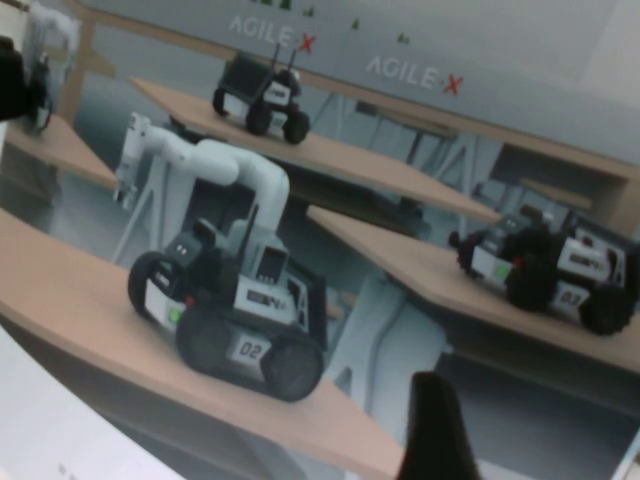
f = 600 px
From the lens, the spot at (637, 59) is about 12 centimetres away.
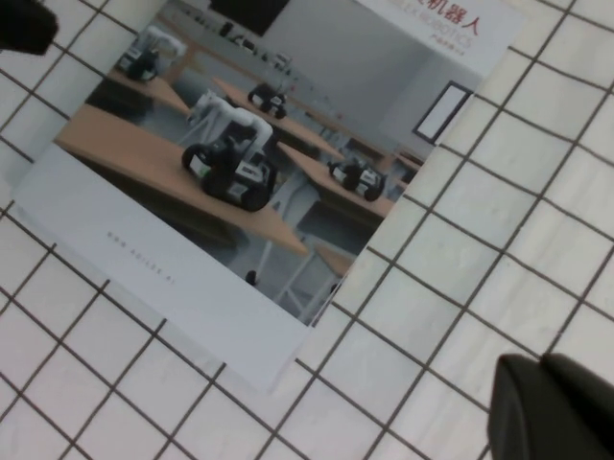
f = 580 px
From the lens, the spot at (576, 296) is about 32 centimetres away.
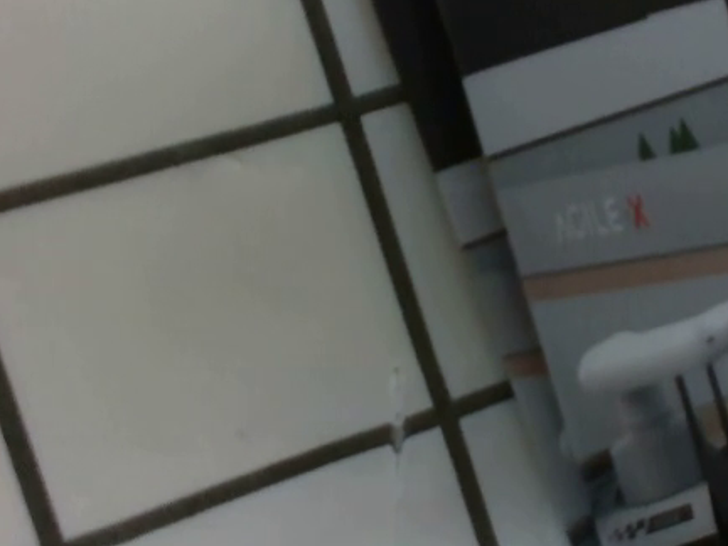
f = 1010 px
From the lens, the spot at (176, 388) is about 16 centimetres away.
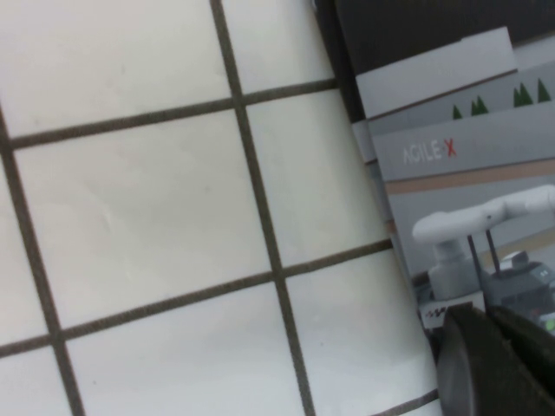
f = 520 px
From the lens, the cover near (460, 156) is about 16 centimetres away.
